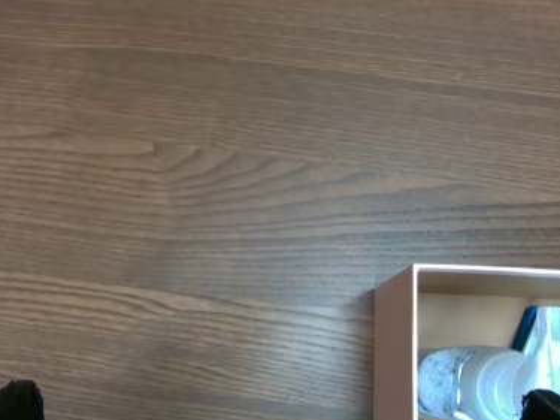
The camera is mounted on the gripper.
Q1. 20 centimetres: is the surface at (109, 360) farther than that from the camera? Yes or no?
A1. yes

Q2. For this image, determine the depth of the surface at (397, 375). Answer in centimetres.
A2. 29.6

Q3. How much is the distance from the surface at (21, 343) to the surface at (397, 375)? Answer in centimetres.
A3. 27.5

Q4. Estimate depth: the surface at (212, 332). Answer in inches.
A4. 14.4

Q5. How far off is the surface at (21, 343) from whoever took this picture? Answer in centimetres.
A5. 35.9

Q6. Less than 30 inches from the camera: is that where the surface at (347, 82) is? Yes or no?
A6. yes

